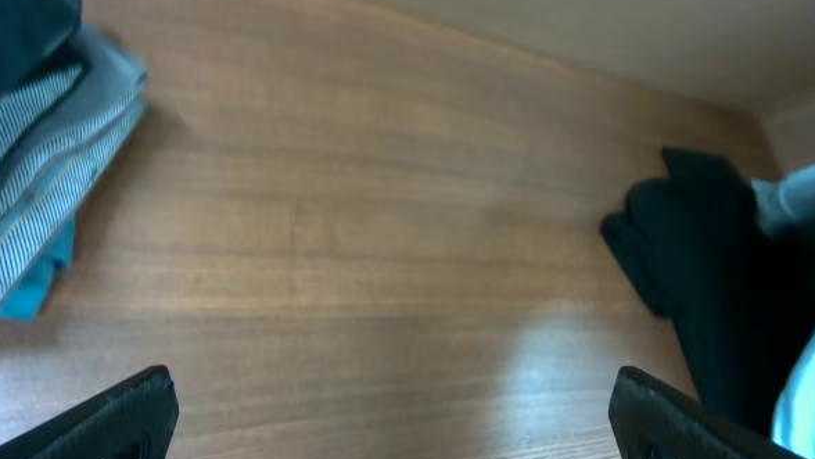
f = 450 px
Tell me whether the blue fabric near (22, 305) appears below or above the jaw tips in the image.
Above
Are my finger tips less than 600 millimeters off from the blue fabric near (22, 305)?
Yes
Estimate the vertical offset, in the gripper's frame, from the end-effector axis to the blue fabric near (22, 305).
Down 97 millimeters
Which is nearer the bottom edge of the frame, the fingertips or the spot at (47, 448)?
The spot at (47, 448)
